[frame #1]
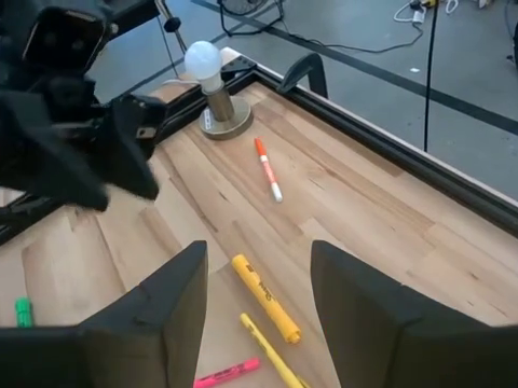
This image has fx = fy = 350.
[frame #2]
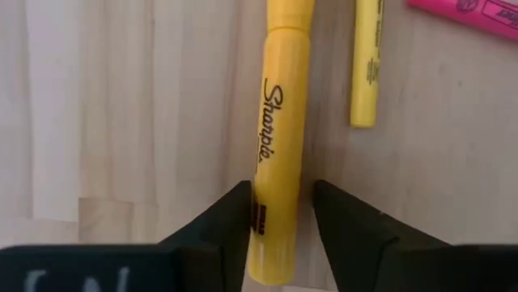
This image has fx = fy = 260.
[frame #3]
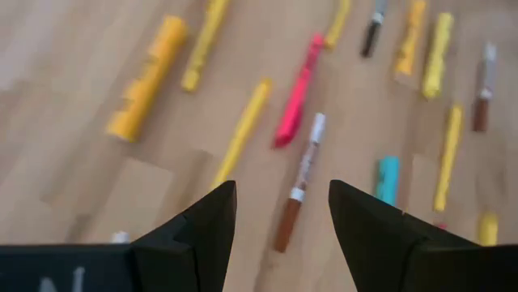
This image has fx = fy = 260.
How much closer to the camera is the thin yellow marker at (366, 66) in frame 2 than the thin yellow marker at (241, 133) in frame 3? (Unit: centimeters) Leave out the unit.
14.0
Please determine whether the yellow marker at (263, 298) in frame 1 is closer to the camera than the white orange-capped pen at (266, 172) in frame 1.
Yes.
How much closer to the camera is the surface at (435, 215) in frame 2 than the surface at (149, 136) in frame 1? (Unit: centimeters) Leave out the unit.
18.7
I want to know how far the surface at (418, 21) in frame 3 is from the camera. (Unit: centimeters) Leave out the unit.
32.2
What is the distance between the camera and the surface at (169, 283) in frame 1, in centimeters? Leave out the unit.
7.2
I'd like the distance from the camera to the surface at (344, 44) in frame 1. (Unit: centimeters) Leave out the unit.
227.6
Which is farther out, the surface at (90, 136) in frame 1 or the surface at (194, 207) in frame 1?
surface at (194, 207) in frame 1
